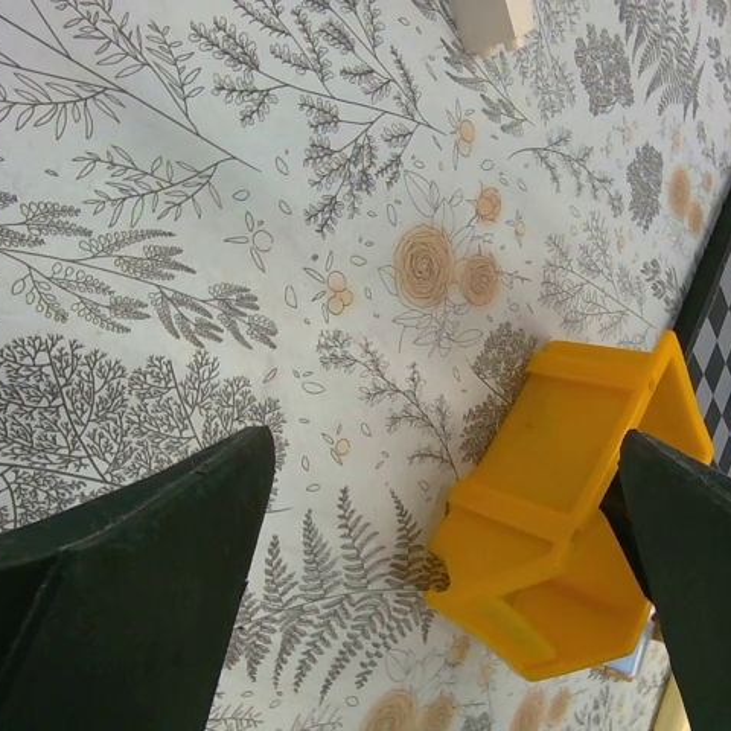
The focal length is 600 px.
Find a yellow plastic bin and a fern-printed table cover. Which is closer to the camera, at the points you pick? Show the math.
Yellow plastic bin: pixel (541, 460), depth: about 31.0 cm
Fern-printed table cover: pixel (309, 221), depth: about 23.7 cm
Compare the depths: 23.7 < 31.0
Answer: fern-printed table cover
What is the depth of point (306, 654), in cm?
26.4
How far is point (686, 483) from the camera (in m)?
0.109
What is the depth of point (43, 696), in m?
0.068
